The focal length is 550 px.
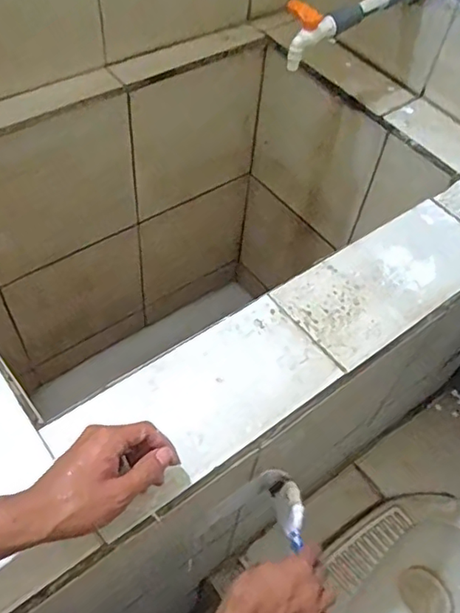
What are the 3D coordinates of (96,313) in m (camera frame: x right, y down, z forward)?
(-0.323, 0.018, 1.320)

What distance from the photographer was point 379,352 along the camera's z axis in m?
0.635

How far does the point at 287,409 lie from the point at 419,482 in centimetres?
64.8

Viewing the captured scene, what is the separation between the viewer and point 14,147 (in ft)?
2.835

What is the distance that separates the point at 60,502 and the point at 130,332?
104.9 cm

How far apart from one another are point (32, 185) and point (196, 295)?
2.038ft

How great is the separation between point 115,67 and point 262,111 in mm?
349

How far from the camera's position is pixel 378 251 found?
72.6 cm

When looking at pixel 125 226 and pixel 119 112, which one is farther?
pixel 125 226

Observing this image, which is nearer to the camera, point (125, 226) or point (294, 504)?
point (294, 504)

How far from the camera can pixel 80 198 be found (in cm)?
102.3

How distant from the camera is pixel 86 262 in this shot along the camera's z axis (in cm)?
115.4

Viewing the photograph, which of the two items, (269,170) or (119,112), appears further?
(269,170)

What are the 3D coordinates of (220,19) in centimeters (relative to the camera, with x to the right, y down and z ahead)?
(-1.8, -53.5, 103.6)

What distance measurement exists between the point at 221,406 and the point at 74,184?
0.595 metres

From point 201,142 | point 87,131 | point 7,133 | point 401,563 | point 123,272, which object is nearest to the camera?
point 7,133

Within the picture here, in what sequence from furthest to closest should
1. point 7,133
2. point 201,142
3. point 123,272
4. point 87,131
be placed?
point 123,272
point 201,142
point 87,131
point 7,133

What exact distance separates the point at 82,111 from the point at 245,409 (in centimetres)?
58.6

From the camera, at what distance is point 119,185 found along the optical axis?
1.045 metres

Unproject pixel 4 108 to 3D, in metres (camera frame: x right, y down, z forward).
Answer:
(-0.362, -0.317, 0.881)

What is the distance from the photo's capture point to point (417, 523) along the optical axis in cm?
102.4

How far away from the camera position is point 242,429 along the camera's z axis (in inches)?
22.02

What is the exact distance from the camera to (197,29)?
1020 mm
